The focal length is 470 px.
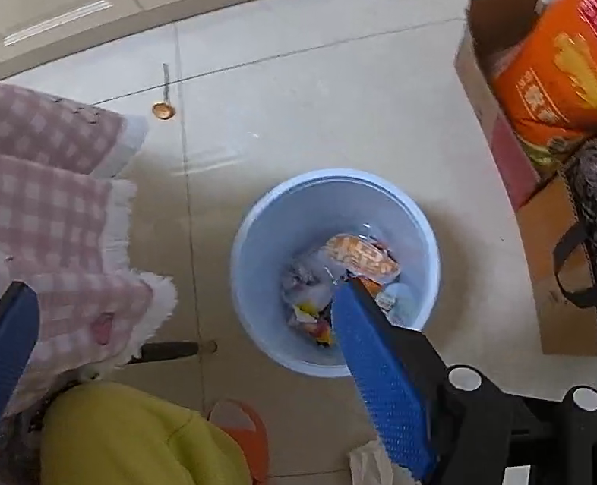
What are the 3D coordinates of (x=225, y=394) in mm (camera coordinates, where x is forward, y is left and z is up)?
(782, 115, -266)

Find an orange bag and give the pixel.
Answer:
[594, 52]

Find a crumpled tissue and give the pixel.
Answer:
[369, 470]

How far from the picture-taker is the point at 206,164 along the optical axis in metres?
0.87

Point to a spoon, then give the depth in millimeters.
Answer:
(164, 106), 908 millimeters

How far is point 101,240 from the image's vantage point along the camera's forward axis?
0.37m

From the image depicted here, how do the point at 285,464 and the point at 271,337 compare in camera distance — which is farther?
the point at 285,464

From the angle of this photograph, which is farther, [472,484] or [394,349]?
[394,349]

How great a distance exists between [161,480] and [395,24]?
34.85 inches

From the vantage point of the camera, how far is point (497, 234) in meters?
0.78

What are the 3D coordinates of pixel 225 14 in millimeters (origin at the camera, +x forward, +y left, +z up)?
(933, 146, 497)

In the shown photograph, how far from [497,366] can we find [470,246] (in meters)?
0.21

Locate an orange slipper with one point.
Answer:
[251, 447]

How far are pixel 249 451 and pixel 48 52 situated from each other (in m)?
0.97

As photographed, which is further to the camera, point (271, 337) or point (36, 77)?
point (36, 77)

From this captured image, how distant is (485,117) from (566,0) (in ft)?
0.83

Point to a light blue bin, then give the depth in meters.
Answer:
(262,261), 0.641 meters

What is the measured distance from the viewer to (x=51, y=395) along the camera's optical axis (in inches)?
13.55

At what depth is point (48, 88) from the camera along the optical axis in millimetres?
964

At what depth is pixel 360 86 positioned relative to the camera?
0.86 m

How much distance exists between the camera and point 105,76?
946mm

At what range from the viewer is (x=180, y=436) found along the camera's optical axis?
1.269 feet
